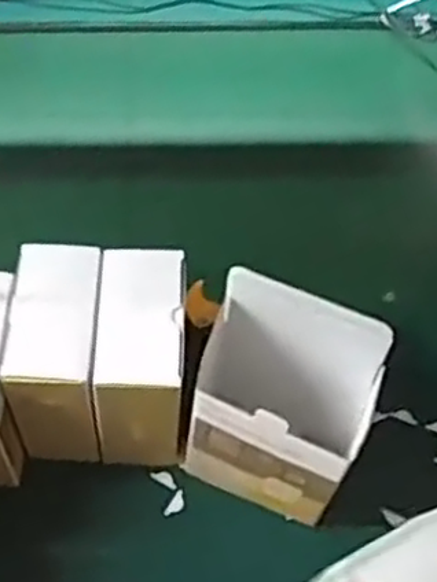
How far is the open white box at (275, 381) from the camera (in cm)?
66.7
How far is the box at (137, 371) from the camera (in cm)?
72.7
